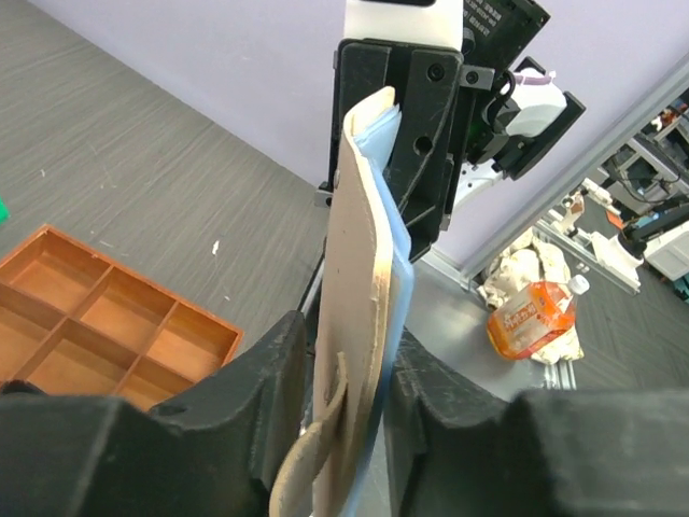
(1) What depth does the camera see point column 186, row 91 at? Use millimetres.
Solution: 883mm.
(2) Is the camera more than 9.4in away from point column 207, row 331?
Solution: Yes.
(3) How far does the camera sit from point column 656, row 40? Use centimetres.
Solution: 67.6cm.
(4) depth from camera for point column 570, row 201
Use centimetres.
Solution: 132.8cm.
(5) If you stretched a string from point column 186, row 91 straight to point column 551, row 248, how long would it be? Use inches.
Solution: 33.1in.
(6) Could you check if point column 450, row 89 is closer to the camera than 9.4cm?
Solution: No.
